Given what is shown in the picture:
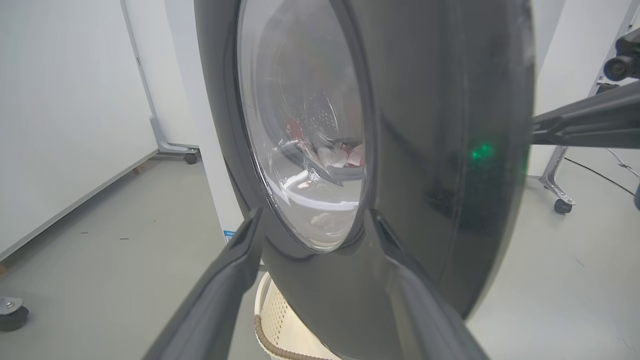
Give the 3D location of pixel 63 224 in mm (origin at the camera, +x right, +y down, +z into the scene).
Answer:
(-814, 154, 734)

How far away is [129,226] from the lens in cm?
73.8

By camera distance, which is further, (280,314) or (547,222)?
(547,222)

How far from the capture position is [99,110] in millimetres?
762

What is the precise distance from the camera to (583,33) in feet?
2.252

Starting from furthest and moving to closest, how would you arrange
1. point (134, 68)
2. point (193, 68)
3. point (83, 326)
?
point (134, 68) > point (83, 326) > point (193, 68)

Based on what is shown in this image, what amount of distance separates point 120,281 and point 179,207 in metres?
0.286

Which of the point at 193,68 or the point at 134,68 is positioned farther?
the point at 134,68

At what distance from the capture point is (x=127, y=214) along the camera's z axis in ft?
2.576

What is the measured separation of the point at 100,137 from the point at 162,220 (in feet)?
1.139

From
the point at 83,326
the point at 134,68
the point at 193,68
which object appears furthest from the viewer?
the point at 134,68

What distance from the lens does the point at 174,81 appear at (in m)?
0.902

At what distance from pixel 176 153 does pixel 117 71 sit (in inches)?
15.57

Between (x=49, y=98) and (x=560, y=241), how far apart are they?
5.015 ft

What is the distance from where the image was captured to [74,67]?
2.192ft

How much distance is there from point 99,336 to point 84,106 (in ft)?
2.141

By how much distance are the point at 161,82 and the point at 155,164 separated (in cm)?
37.1

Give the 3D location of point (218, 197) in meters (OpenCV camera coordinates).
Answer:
(-0.215, 0.048, 0.515)

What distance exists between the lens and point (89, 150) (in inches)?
29.41

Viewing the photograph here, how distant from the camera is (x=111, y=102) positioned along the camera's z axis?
799mm

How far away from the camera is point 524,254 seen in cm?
67.7

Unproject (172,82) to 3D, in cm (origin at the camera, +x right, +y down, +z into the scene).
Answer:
(-55.6, -34.9, 90.4)

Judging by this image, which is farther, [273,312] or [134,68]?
[134,68]
